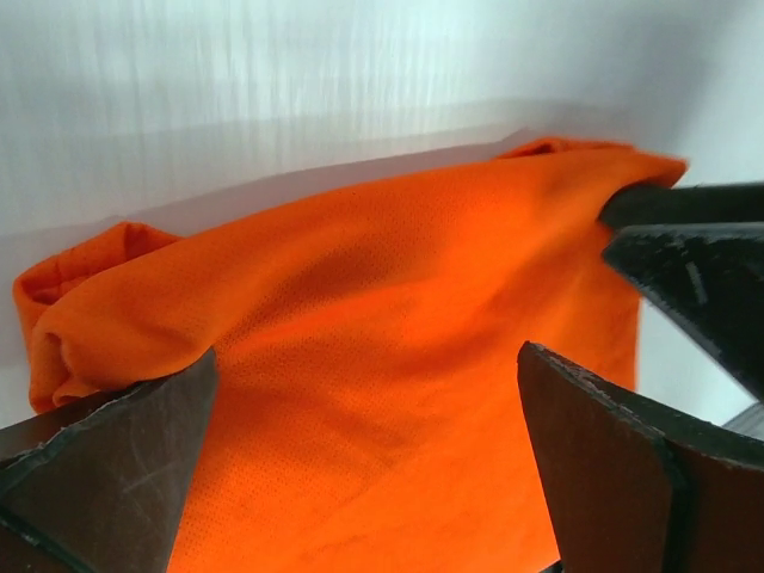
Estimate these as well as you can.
Input: How far am I from the orange t-shirt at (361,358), measured at the fingertips? I need it in inches.
Output: 0.7 inches
